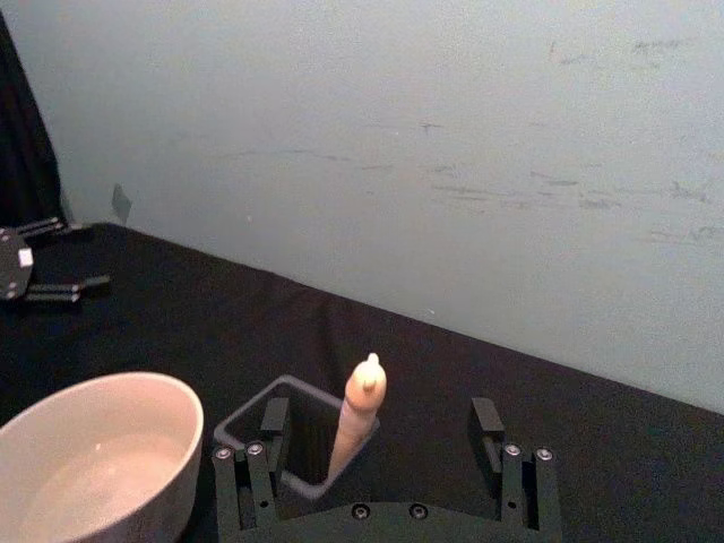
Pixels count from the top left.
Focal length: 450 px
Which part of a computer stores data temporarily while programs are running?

RAM

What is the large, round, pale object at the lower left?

A bowl

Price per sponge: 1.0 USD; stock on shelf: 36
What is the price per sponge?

1.0 USD

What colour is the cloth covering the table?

Black

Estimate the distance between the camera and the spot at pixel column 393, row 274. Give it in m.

0.527 m

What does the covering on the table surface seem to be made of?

It seems to be made of fabric.

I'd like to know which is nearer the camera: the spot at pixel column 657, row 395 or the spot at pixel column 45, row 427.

The spot at pixel column 45, row 427

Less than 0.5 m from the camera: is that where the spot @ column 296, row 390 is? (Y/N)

Y

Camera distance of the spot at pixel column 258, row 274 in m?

0.631 m

